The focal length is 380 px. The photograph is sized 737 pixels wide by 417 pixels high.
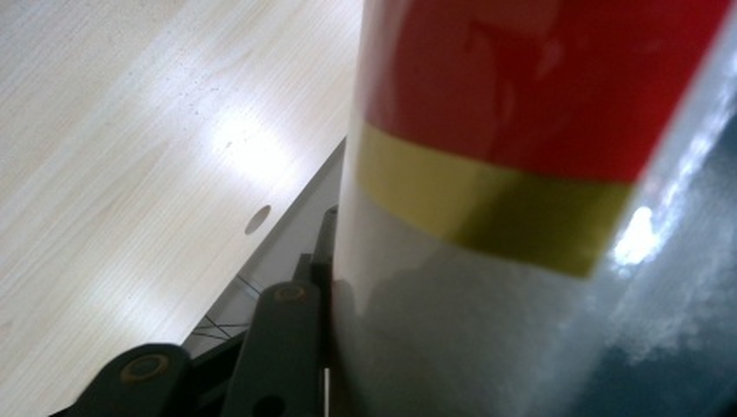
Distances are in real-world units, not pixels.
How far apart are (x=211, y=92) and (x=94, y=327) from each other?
0.285 meters

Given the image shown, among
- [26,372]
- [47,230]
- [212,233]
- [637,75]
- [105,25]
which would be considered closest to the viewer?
[637,75]

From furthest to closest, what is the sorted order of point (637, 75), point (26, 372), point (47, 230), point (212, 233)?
point (212, 233) > point (26, 372) > point (47, 230) > point (637, 75)

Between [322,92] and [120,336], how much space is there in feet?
1.248

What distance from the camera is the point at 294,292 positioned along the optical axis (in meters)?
0.081

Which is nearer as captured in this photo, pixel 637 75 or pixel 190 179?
pixel 637 75

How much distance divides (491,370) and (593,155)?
3.6cm

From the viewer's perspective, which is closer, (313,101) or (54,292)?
(54,292)

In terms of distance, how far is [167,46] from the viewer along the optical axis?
0.713 feet

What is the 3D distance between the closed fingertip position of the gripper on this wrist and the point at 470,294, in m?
0.054

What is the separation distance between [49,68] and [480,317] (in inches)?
8.43

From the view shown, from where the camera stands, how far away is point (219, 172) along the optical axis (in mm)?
379

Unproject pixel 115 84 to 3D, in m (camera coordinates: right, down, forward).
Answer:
(-0.138, -0.068, 0.206)

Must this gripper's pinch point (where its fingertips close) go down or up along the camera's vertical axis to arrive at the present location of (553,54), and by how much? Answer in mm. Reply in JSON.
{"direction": "up", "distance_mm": 27}

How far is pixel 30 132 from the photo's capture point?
0.185 meters

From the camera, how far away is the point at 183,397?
6.2cm

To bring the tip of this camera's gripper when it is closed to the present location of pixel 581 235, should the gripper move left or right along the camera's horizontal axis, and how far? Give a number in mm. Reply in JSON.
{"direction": "right", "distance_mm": 22}

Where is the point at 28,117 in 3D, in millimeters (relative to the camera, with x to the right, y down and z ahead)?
(-162, -43, 179)

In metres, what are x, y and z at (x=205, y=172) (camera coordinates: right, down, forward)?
(-0.152, -0.033, 0.356)

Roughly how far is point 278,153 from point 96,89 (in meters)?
0.273

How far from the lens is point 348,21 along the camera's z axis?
381 mm

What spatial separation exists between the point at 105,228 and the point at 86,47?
0.157 metres

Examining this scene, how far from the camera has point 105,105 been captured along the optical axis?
210 millimetres

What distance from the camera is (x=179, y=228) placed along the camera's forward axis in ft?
1.276

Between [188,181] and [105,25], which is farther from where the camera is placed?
[188,181]

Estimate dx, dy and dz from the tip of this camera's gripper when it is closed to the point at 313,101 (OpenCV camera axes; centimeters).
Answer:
(-7.3, -13.3, 33.6)

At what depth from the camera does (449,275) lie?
60 mm
